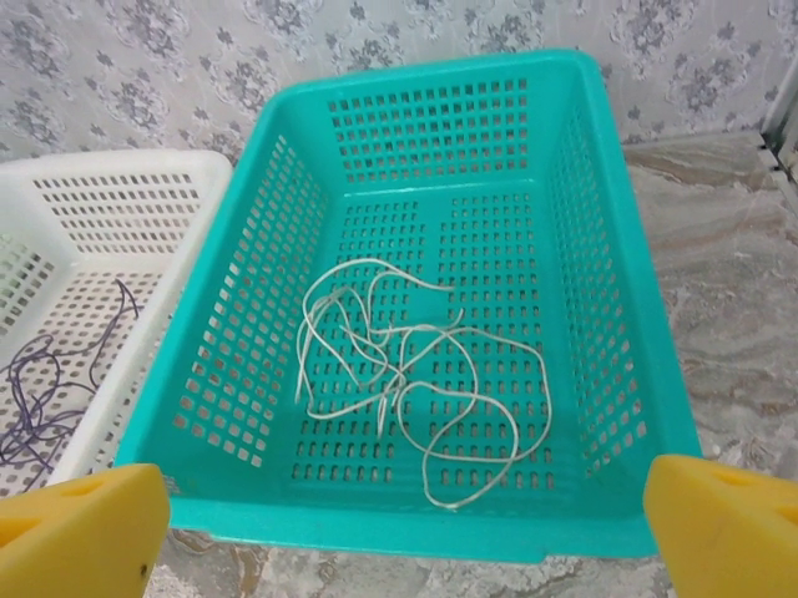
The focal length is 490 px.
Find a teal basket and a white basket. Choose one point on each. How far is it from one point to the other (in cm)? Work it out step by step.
Teal basket: pixel (471, 173), depth ≈ 43.9 cm
White basket: pixel (90, 221), depth ≈ 44.5 cm
Offset across the image ≈ 35.3 cm
Depth offset = 44.5 - 43.9 = 0.6 cm
Straight-line distance = √(offset across the image² + depth offset²) = √(35.3² + 0.6²) = 35.3 cm
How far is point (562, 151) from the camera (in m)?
0.382
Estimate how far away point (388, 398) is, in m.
0.338
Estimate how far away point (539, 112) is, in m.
0.393
